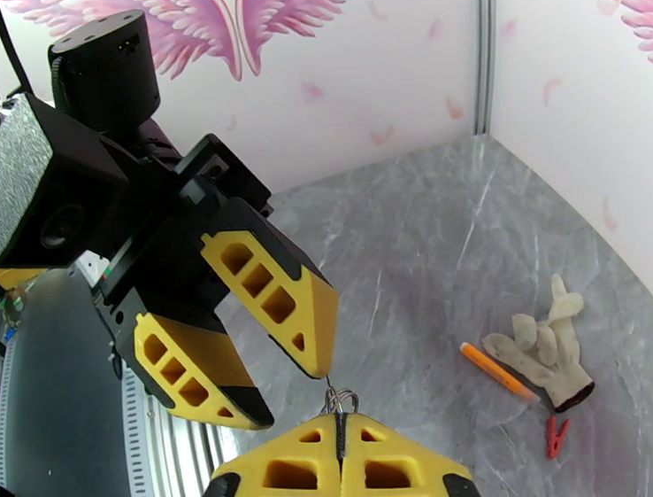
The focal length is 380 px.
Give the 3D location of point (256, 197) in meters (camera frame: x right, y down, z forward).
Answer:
(-0.032, -0.023, 0.166)

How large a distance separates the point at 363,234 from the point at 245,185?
0.484 meters

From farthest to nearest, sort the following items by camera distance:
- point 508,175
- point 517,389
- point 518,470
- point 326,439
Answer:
point 508,175, point 517,389, point 518,470, point 326,439

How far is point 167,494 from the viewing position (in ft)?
1.170

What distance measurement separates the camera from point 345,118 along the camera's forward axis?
0.746 metres

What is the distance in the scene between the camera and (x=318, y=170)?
0.799 meters

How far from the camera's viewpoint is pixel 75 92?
13.2cm

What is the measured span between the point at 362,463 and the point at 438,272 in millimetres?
513

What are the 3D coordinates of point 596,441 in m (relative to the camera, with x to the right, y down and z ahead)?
(0.339, 0.247, 0.319)

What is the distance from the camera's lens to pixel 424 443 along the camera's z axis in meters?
0.382

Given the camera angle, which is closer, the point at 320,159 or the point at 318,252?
the point at 318,252

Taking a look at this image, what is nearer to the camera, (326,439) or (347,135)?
(326,439)

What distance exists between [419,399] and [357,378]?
8.5cm

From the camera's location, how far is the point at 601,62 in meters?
0.431

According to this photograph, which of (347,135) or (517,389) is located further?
(347,135)

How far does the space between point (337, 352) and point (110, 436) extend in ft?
1.198

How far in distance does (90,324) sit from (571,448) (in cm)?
77.5

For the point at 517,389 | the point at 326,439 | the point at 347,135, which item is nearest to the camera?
the point at 326,439

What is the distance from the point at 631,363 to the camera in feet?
1.228

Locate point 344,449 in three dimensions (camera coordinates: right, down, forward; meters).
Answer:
(0.004, 0.044, 0.073)

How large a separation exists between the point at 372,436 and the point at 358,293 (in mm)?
473

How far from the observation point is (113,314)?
141 millimetres

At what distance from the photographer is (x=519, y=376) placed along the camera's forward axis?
40.8cm
